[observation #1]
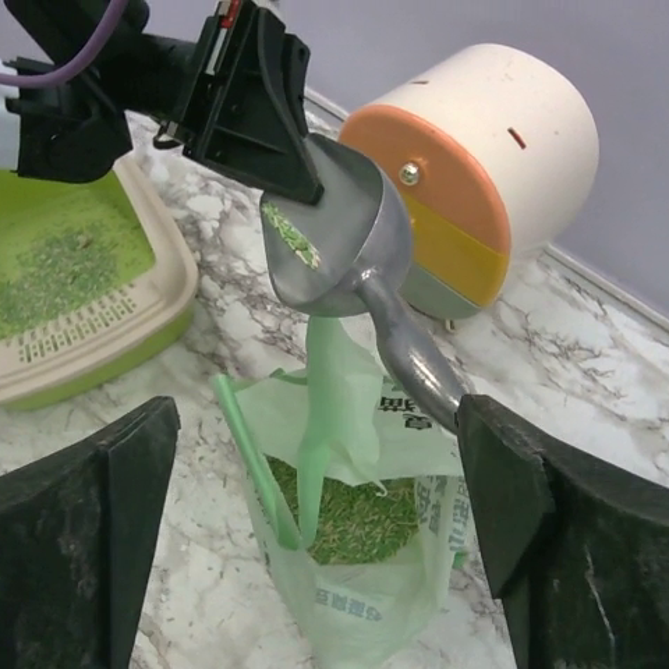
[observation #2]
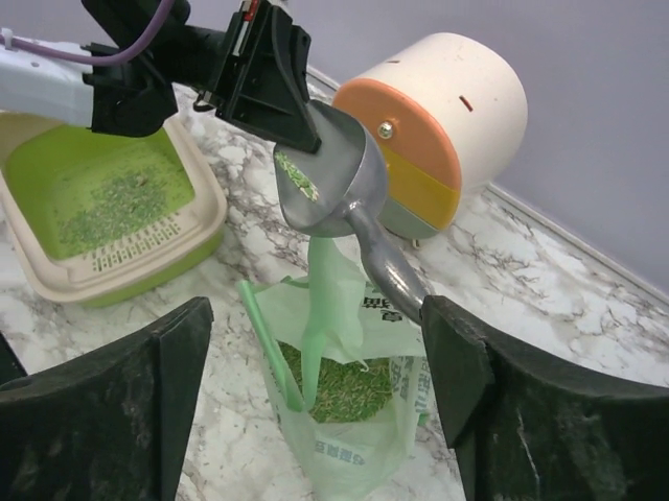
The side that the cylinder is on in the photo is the right.
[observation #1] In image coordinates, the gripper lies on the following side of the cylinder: left.
